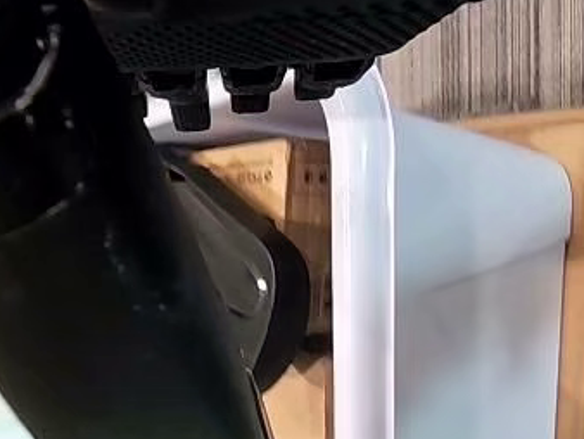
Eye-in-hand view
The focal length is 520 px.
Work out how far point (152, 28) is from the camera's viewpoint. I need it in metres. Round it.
~0.07m

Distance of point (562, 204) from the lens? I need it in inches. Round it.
~19in

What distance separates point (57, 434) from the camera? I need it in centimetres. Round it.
~7cm

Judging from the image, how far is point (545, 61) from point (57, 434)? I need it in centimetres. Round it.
~78cm

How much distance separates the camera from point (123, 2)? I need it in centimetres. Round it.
~6cm

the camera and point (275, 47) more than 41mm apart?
Yep

